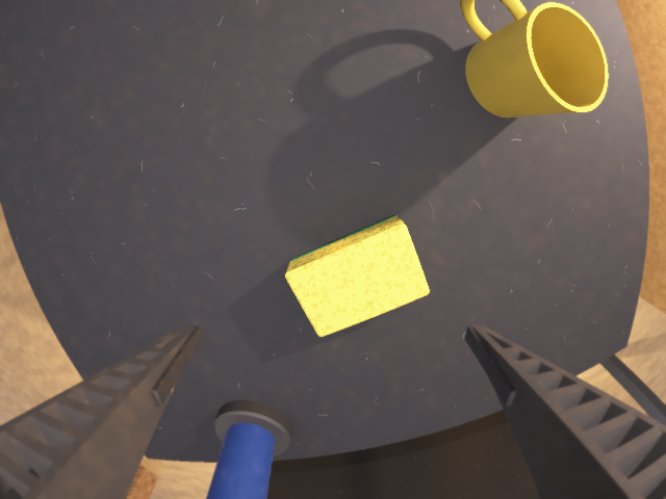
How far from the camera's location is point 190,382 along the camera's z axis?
295mm

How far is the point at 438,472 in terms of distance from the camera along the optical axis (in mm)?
480

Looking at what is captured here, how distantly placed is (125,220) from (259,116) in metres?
0.154

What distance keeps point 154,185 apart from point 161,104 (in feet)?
0.224

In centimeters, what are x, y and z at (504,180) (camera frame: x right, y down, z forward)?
(14.3, -5.8, 22.8)

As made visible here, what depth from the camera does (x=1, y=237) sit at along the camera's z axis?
2.816ft

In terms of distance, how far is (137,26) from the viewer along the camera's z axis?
0.181 m

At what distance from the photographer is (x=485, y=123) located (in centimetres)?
21.4

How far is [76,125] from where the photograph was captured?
20.6 centimetres

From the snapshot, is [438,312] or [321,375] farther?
[321,375]

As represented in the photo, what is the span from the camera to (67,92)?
194mm

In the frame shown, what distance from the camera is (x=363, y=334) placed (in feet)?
0.896

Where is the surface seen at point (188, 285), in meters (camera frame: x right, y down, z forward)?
(-0.129, 0.032, 0.257)

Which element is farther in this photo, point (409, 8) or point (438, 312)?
point (438, 312)

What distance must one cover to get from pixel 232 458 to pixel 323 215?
0.243 meters

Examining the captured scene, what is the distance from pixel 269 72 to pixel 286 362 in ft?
0.833

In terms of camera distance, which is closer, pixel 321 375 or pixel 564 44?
pixel 564 44
